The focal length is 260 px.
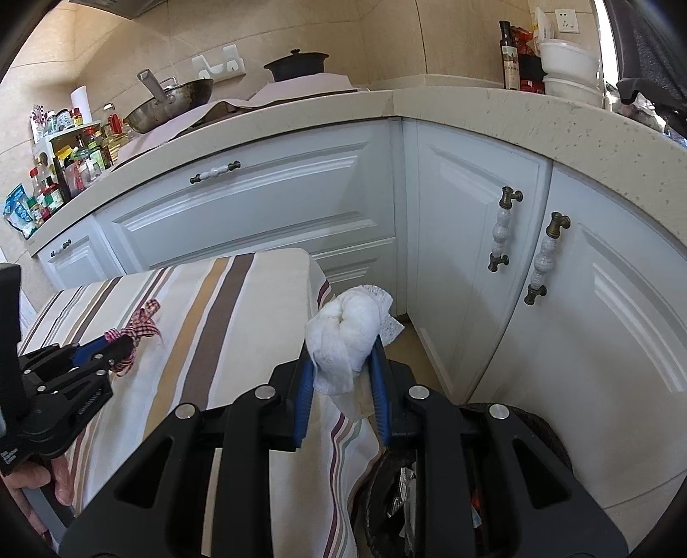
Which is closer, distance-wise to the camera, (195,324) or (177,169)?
(195,324)

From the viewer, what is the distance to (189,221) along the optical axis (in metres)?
0.542

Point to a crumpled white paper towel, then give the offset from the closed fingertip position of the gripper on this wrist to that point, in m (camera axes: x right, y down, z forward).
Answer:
(348, 330), offset (0.001, -0.014, -0.020)

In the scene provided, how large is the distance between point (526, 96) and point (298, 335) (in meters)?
0.310

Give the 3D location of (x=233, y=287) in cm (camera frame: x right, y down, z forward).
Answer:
(-12.4, 1.2, 28.1)

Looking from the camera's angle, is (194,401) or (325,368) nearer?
(325,368)

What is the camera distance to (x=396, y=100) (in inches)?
17.66

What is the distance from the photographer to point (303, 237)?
2.101ft

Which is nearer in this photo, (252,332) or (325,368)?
(325,368)

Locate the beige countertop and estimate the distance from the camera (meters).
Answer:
(493, 107), 0.214 meters

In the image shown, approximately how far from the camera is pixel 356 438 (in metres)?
0.222

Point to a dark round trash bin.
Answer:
(549, 438)

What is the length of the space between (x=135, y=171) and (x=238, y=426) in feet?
2.065

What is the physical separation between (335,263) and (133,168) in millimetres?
574

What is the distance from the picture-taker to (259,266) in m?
0.309

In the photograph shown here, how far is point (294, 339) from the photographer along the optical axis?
21.4cm

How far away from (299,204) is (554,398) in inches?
24.01

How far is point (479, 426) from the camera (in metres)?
0.064

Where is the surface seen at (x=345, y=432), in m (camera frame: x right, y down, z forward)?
(0.002, 0.134, 0.201)

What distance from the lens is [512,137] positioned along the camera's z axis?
208 millimetres
